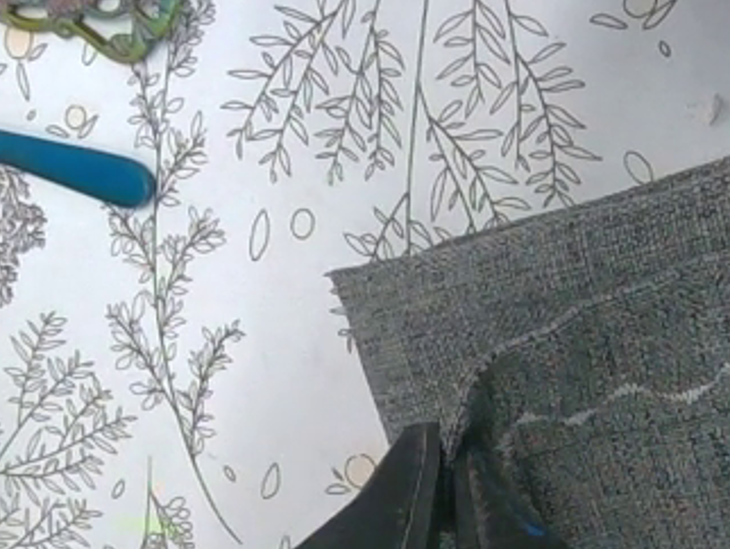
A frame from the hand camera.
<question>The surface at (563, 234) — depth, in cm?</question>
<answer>15.8 centimetres</answer>
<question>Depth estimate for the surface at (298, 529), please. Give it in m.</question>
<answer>0.201 metres</answer>
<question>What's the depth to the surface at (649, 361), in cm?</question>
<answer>15.4 centimetres</answer>
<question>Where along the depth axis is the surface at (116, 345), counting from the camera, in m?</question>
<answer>0.222 metres</answer>
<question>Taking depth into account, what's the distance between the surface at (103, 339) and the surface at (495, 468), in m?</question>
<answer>0.132 metres</answer>
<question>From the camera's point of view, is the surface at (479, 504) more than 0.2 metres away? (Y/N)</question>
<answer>N</answer>
